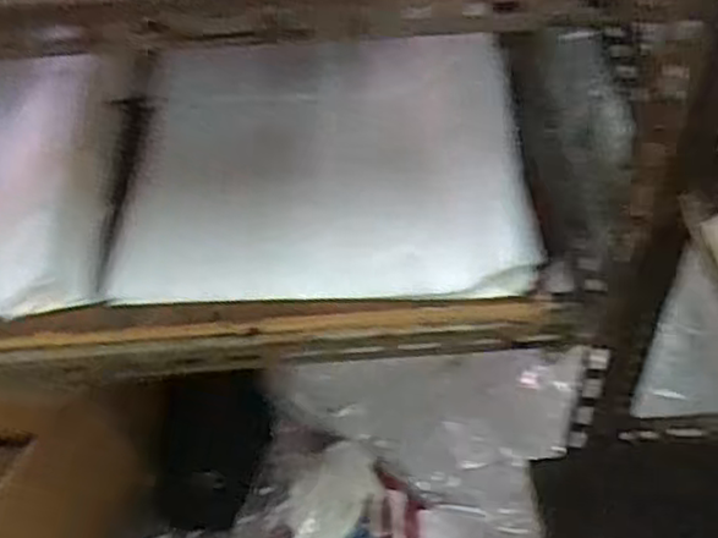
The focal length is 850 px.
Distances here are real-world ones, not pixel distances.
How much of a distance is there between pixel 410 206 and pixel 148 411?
71.2 cm

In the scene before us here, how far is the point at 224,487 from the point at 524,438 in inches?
17.48

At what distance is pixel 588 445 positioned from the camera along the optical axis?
2.869 feet

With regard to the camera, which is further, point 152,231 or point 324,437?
point 324,437

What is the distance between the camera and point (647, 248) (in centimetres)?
64.8

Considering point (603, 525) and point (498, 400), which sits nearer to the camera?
point (603, 525)

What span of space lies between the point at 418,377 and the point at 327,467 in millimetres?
192

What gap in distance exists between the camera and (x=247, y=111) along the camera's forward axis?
0.875 m

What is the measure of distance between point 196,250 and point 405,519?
61.2 centimetres

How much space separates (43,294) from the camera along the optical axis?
0.704 meters

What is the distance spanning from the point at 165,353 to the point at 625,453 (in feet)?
1.558

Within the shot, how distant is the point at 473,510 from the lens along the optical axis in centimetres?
118.9

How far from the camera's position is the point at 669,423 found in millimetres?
899

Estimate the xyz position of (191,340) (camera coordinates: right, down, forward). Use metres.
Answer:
(-0.144, 0.061, 0.731)

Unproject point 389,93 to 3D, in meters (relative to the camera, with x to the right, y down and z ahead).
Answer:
(0.031, -0.179, 0.868)

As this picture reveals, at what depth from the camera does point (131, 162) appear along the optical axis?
82.5 centimetres

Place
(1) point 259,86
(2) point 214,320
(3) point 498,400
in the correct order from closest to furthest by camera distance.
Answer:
(2) point 214,320, (1) point 259,86, (3) point 498,400

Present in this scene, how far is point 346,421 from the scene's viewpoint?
4.263 ft

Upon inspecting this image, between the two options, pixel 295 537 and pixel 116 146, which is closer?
pixel 116 146

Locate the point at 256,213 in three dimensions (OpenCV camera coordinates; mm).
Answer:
(-98, -53, 808)

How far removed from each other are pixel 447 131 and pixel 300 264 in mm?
193

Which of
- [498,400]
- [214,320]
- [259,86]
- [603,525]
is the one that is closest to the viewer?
[214,320]

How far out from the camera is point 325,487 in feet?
4.109
